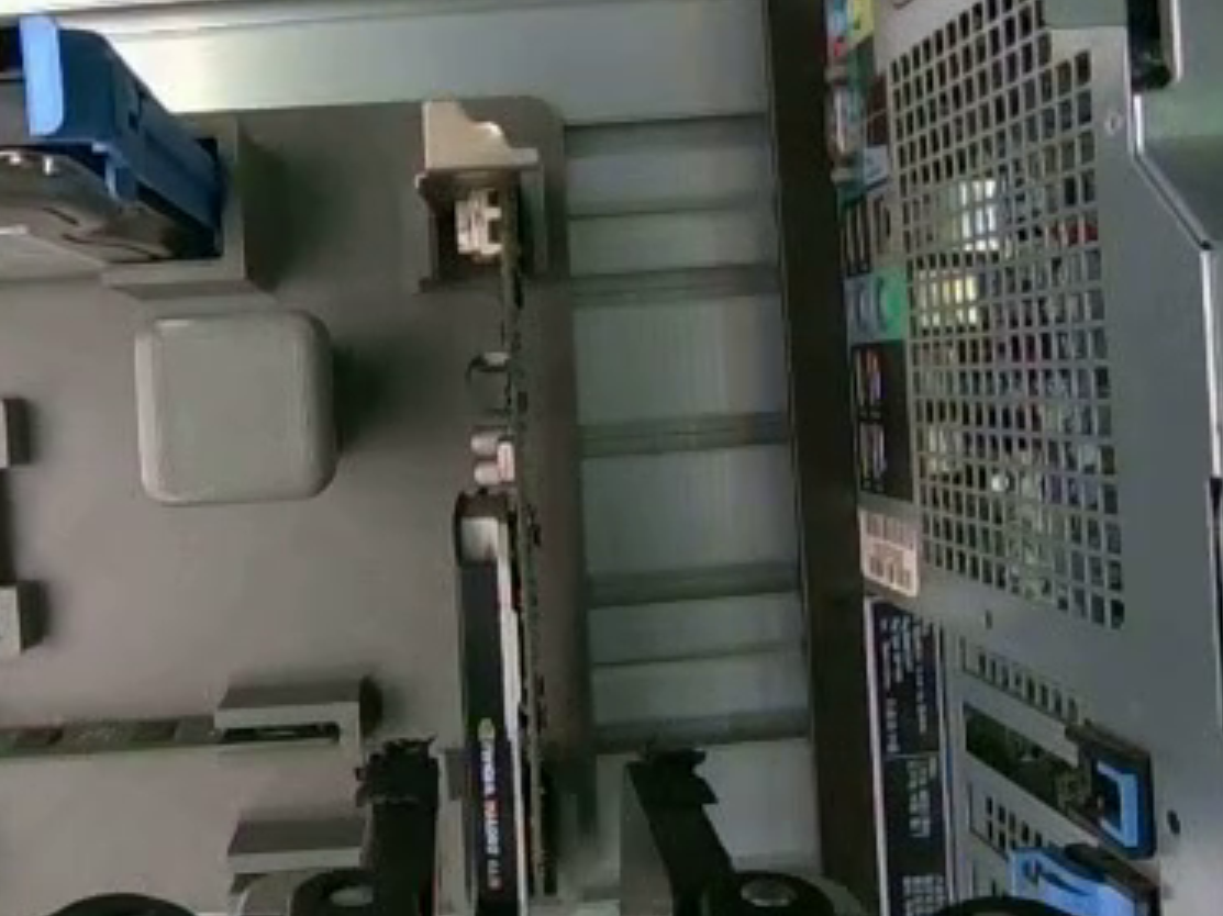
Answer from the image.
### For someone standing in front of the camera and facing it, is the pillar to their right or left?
right

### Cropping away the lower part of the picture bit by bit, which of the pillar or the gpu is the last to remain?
the pillar

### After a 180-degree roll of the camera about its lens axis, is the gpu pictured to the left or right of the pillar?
left

